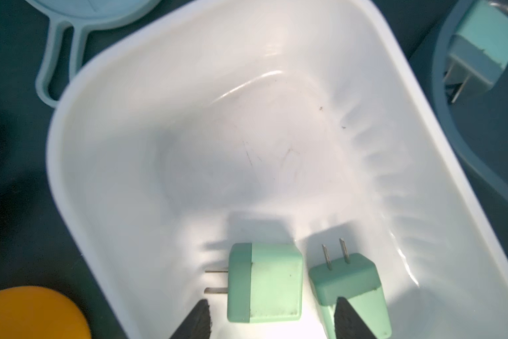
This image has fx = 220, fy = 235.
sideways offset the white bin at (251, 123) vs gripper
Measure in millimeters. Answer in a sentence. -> To be in line with the white bin at (251, 123), the fingertips should slide 15 mm left.
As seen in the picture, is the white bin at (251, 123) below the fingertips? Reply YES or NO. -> NO.
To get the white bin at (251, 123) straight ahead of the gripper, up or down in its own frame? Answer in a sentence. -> In the gripper frame, the vertical direction toward the white bin at (251, 123) is up.
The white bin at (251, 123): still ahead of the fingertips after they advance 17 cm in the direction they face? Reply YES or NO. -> NO.
